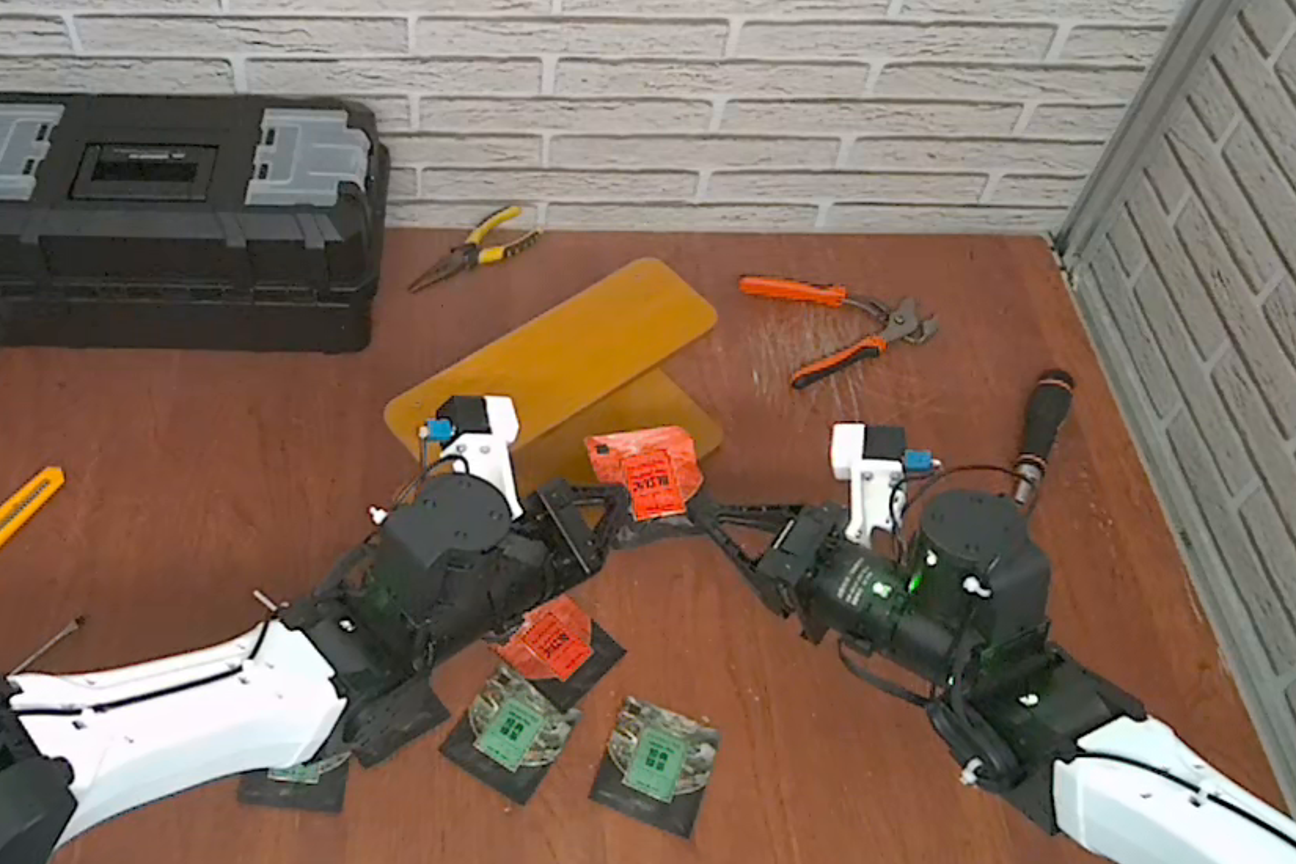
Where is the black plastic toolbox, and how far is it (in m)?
(253, 225), 1.003 m
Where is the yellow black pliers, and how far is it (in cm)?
(446, 266), 119.8 cm
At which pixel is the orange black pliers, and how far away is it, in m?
(902, 324), 1.145 m
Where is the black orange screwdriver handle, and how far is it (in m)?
(1050, 396), 1.081 m
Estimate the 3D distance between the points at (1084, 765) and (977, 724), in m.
0.061
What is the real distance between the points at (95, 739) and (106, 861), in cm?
42.1
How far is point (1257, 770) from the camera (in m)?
0.882
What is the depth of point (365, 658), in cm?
63.4
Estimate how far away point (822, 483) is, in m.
1.042
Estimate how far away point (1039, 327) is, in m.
1.166
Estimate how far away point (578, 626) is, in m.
0.944
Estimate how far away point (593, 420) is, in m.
0.922
